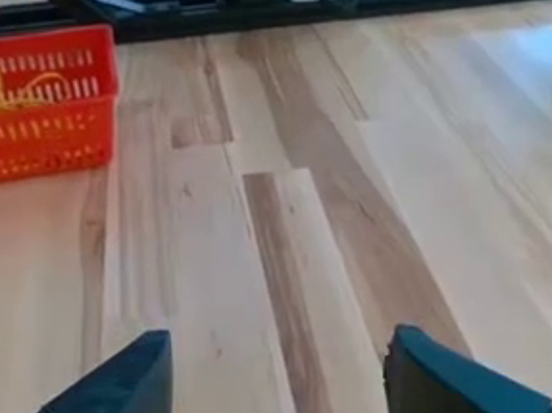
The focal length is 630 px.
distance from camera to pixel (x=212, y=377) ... 28.6 cm
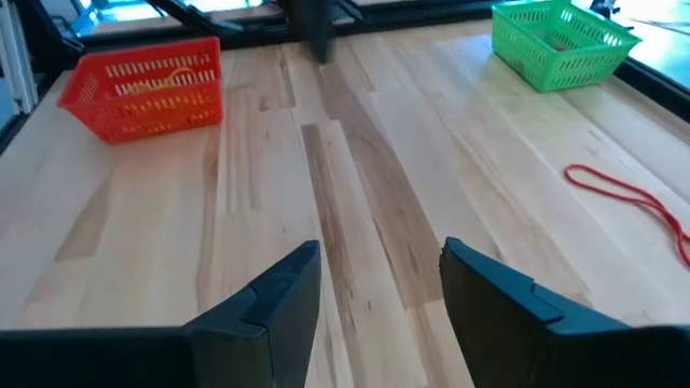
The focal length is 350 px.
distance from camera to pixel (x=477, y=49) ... 50.5 cm
